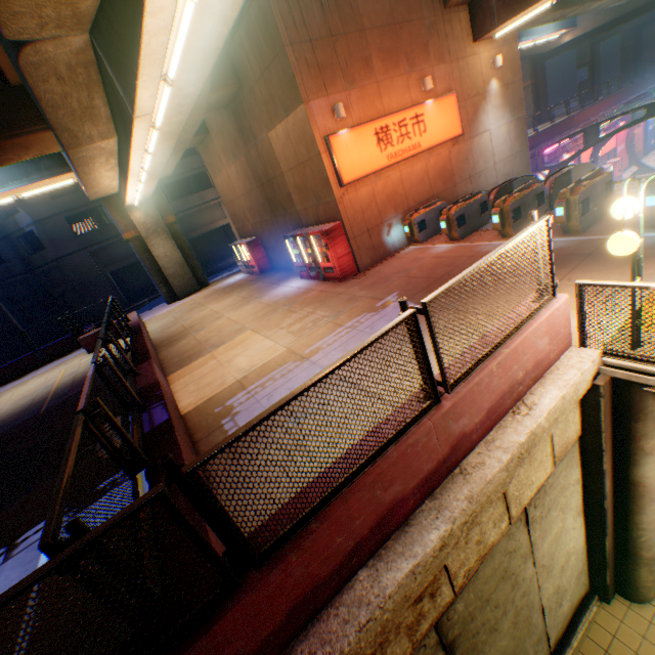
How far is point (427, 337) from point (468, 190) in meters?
11.3

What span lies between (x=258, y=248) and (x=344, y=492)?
1771cm

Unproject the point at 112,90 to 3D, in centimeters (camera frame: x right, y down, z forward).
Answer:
(-502, -552, 764)

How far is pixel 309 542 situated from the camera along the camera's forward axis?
291cm

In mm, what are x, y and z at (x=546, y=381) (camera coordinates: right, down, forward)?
(3065, 754, 4594)

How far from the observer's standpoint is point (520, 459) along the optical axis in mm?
3971

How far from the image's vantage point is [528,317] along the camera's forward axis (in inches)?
172

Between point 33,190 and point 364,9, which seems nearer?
point 364,9

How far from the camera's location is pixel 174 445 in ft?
16.0

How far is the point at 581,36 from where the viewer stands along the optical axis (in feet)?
109

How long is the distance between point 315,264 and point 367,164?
162 inches

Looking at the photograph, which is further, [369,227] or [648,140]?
[648,140]

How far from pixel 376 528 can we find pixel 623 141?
137ft

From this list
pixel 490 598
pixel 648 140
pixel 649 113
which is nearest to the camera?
pixel 490 598

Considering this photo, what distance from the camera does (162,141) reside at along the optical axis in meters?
9.75

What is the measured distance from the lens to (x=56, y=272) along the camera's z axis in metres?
28.0

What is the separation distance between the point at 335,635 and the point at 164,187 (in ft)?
113

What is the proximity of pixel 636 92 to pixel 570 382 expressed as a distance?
44.3 meters

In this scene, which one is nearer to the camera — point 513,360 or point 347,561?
point 347,561

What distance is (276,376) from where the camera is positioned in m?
7.70

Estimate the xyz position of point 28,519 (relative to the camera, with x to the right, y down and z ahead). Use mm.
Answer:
(-5702, 3655, 6238)

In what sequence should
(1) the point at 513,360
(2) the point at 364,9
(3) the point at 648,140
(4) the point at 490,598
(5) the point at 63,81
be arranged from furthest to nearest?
(3) the point at 648,140 > (2) the point at 364,9 > (5) the point at 63,81 > (4) the point at 490,598 > (1) the point at 513,360

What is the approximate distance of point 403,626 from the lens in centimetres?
353
